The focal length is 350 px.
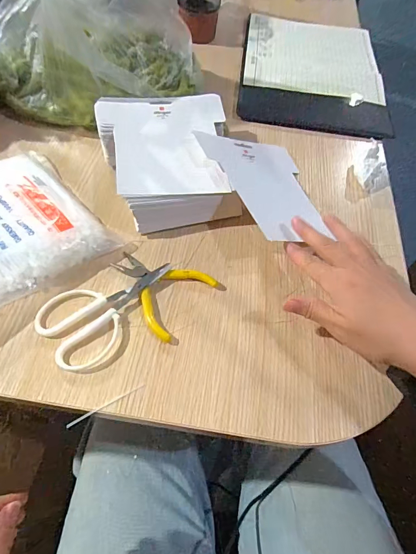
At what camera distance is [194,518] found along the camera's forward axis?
1.491 feet

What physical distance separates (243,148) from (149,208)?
16.5cm

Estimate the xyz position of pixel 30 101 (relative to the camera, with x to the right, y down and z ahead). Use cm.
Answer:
(-24.7, -24.5, 48.7)

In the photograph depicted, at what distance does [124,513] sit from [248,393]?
250 millimetres

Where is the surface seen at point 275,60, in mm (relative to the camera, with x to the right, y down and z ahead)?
(123, -396, 639)

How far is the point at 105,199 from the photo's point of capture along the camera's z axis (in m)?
0.45

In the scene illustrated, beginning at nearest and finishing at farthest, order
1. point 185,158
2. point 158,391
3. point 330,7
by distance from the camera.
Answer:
point 158,391
point 185,158
point 330,7

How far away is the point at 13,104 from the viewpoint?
1.594ft

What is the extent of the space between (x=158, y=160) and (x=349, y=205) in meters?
0.26

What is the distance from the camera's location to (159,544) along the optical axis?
0.42m

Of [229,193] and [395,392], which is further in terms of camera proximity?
[229,193]

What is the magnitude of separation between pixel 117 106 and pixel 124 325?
0.30 meters

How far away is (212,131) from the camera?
464mm

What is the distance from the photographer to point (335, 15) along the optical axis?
799mm

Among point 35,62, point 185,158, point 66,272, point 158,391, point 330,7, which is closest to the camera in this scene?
point 158,391

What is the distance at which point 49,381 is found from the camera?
0.33 meters

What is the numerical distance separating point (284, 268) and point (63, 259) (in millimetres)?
248

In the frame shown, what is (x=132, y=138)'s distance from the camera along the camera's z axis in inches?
17.29

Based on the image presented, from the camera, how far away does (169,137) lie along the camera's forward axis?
0.45 metres

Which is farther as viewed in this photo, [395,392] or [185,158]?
[185,158]

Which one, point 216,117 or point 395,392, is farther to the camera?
point 216,117

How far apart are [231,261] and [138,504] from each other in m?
0.33

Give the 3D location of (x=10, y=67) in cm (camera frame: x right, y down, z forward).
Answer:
(-27.5, -29.2, 48.7)
